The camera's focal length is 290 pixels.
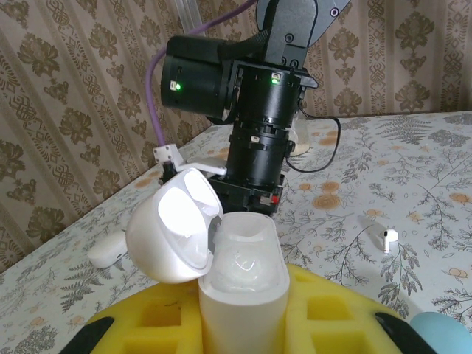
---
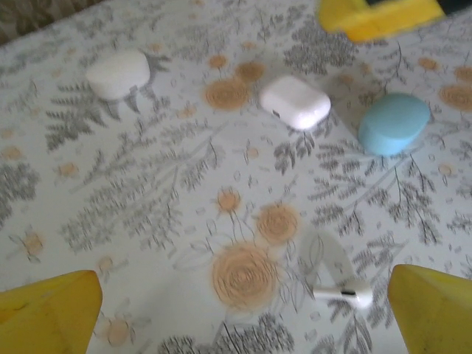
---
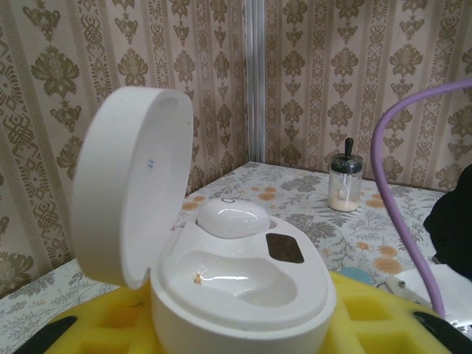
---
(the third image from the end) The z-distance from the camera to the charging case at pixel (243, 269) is 6 centimeters.
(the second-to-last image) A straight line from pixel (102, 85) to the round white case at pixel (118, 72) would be 2 centimeters long.
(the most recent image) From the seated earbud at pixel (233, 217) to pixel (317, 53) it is 80 centimeters.
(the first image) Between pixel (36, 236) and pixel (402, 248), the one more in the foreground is pixel (402, 248).
